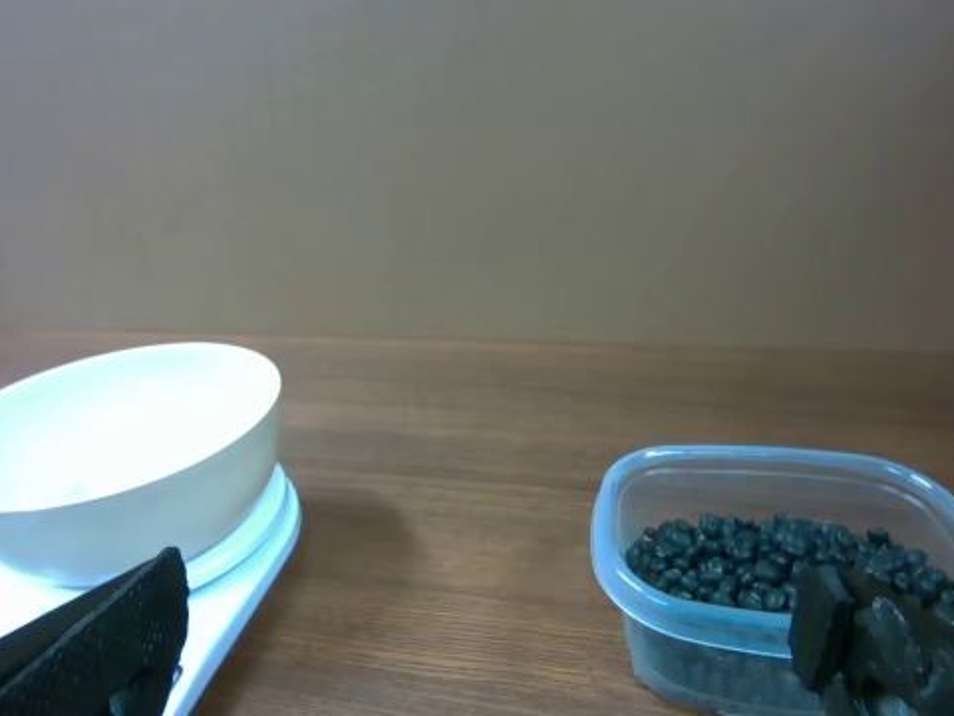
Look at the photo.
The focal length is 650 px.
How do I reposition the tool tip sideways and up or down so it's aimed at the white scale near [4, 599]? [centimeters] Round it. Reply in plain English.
Just 25 centimeters left and 17 centimeters down.
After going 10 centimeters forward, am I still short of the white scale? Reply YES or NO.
YES
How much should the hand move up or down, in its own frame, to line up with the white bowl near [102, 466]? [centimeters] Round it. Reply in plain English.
Shift 15 centimeters down.
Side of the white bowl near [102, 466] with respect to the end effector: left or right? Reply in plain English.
The answer is left.
